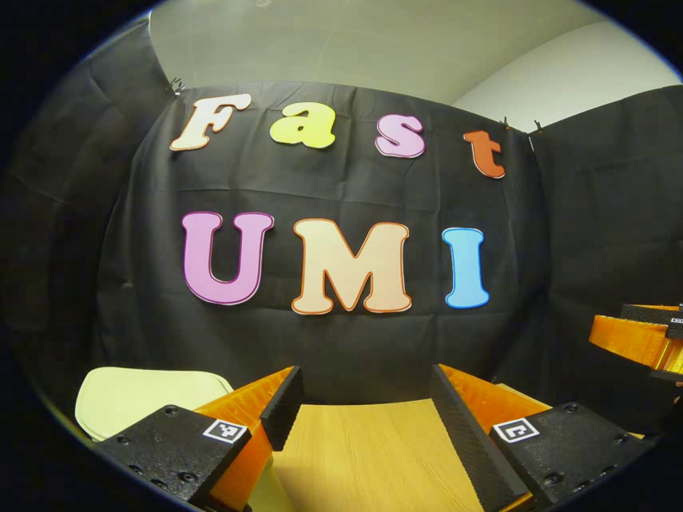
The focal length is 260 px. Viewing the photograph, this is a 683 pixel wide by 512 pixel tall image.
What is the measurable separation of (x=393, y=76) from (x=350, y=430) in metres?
2.037

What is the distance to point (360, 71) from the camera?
1229mm

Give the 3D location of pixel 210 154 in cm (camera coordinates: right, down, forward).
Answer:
(-44.0, -37.0, 68.8)

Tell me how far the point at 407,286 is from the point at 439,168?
471 mm

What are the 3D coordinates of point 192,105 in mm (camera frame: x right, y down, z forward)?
(-623, -667, 703)

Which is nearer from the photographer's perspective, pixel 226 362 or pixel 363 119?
pixel 226 362

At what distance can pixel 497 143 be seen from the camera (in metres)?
0.771

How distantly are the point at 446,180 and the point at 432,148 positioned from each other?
14.7 centimetres

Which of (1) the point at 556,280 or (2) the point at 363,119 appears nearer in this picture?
(1) the point at 556,280

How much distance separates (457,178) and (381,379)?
0.779 m

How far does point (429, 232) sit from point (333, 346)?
47.2cm

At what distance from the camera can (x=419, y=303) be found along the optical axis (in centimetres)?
69.0

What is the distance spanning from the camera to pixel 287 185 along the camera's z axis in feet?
2.311

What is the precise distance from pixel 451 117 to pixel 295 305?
0.990 metres

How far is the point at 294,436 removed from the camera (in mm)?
426

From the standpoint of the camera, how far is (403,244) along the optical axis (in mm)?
722

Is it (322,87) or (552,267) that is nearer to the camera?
(552,267)

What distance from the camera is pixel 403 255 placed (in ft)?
2.350

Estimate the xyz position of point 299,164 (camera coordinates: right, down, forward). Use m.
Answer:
(-0.136, -0.316, 0.725)

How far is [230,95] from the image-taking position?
2.407 ft

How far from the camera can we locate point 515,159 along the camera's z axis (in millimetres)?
738
